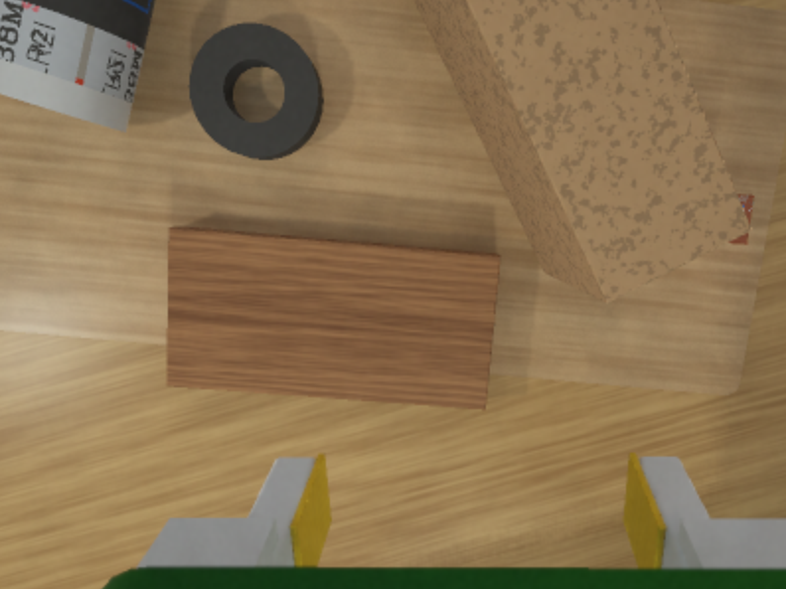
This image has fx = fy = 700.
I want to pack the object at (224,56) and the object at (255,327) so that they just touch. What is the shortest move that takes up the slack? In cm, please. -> 4.1 cm
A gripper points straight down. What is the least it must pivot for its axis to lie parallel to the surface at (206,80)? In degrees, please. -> 90 deg
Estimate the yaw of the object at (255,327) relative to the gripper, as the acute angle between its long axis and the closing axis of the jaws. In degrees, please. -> 6 deg
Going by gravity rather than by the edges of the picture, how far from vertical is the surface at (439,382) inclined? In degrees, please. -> 90 deg
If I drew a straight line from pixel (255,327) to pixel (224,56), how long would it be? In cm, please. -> 14.3 cm
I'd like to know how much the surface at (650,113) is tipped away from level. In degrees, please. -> 0 deg
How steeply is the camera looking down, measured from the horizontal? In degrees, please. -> 83 deg
